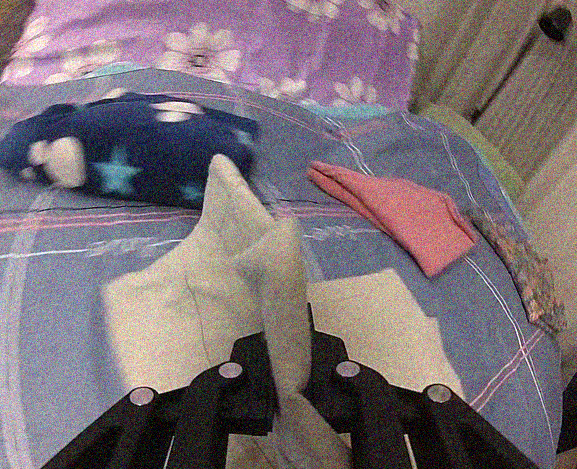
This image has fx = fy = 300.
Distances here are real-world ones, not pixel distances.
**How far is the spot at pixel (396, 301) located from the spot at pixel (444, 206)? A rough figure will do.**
roughly 27 cm

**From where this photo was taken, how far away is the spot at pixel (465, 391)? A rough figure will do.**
roughly 27 cm

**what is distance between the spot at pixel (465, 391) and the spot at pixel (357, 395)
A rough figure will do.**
roughly 31 cm

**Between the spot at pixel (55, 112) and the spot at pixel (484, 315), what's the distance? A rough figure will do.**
roughly 66 cm

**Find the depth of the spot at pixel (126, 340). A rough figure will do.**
roughly 20 cm

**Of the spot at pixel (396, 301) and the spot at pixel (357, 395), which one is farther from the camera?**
the spot at pixel (396, 301)

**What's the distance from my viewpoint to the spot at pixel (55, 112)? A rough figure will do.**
roughly 27 cm

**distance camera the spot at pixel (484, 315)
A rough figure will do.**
roughly 36 cm

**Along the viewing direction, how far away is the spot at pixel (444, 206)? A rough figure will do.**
roughly 49 cm

